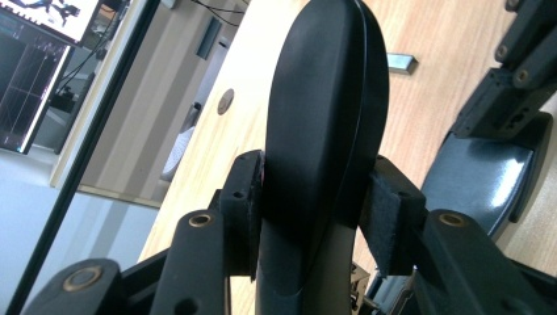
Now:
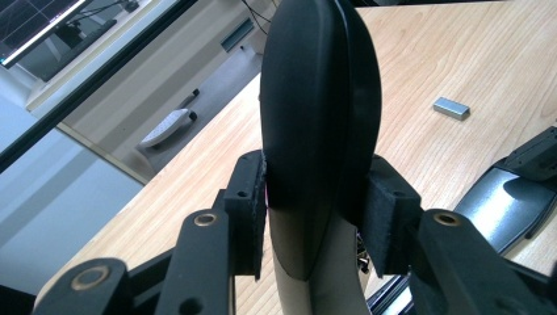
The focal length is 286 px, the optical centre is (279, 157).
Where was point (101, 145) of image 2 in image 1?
[127, 191]
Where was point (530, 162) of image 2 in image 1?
[479, 124]
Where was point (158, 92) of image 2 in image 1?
[157, 124]
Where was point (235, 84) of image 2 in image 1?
hidden
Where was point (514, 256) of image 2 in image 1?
[502, 249]
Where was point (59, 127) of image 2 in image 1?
[84, 191]
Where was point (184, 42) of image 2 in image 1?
[161, 67]
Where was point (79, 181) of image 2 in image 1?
[122, 231]
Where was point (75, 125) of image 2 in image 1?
[97, 183]
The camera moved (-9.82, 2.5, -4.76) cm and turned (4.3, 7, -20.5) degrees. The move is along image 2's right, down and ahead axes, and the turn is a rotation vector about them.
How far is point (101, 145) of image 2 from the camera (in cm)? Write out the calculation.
Match in image 1: (127, 191)
Lens distortion: small
Corrected for the turn = (127, 191) rotated by (-4.3, -7, 20.5) degrees = (72, 149)
Parallax in x = 72 - 101 = -29 px
Pixels from centre = 72 - 279 = -207 px
Depth = (focal length × move right - pixels from centre × move ahead) / parallax = (286 × (-9.82) - (-207) × (-4.76)) / (-29) = (-2808.52 - 985.32) / (-29) = -3793.84 / (-29) = 130.8 cm
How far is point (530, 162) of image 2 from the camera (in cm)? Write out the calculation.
Match in image 1: (479, 124)
Lens distortion: small
Corrected for the turn = (479, 124) rotated by (-4.3, -7, 20.5) degrees = (427, 208)
Parallax in x = 427 - 530 = -103 px
Pixels from centre = 427 - 279 = 148 px
Depth = (focal length × move right - pixels from centre × move ahead) / parallax = (286 × (-9.82) - 148 × (-4.76)) / (-103) = (-2808.52 - (-704.48)) / (-103) = -2104.04 / (-103) = 20.4 cm
